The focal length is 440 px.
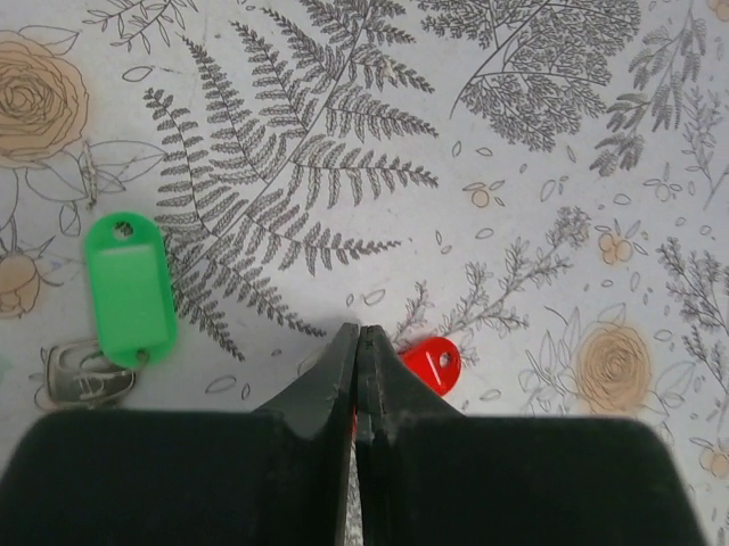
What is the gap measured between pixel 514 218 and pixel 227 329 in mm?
118

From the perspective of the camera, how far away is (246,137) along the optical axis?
0.152 m

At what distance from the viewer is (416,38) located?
173 millimetres

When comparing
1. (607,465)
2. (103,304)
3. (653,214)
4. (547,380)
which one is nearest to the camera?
(607,465)

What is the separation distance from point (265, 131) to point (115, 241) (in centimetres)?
6.1

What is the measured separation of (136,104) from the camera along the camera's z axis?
0.144 metres

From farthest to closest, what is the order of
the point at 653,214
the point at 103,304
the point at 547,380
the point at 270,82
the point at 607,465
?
the point at 653,214 > the point at 547,380 > the point at 270,82 > the point at 103,304 > the point at 607,465

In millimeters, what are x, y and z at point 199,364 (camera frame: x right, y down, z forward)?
(-54, 28, 143)

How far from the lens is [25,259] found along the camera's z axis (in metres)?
0.132

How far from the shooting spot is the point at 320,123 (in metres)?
0.160

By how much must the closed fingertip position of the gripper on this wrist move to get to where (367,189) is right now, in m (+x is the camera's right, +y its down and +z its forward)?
(0.004, -0.052, 0.013)

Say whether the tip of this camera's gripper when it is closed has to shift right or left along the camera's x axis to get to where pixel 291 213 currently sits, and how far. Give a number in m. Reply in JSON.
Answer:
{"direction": "left", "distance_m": 0.023}

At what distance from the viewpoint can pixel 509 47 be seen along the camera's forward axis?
0.605 ft

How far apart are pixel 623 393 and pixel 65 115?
23.2 cm

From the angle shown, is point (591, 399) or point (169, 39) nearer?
point (169, 39)

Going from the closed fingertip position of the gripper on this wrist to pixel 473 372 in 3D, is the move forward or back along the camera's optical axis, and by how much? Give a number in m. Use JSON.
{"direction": "forward", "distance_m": 0.019}

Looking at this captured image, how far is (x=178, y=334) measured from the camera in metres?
0.141

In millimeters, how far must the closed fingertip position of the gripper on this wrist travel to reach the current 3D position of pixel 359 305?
13

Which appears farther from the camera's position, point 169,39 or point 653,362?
point 653,362

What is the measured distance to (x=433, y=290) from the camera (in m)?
0.166

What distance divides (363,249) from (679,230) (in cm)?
15.1

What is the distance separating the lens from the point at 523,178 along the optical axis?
0.181 meters

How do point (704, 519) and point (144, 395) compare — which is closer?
point (144, 395)

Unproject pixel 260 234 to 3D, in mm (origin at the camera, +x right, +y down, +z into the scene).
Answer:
(-36, -15, 151)

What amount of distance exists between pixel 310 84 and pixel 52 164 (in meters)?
0.088

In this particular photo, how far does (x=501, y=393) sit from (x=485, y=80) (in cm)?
12.6

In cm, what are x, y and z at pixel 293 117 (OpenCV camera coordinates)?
(-2.6, -5.8, 15.7)
